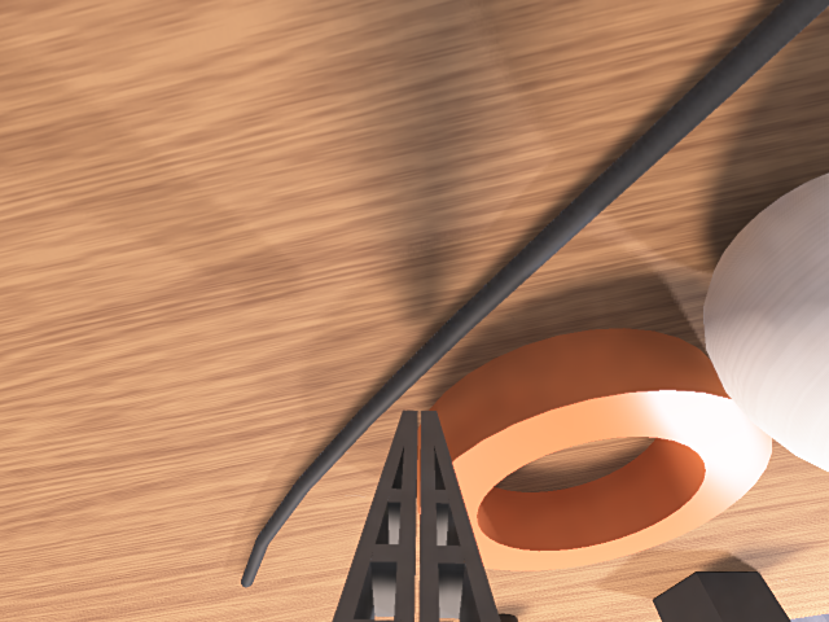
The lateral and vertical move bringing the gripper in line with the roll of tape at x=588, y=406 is 0.043 m to the right and 0.006 m up.
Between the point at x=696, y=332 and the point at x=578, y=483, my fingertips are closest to the point at x=696, y=332.
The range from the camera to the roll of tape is 0.107 m.
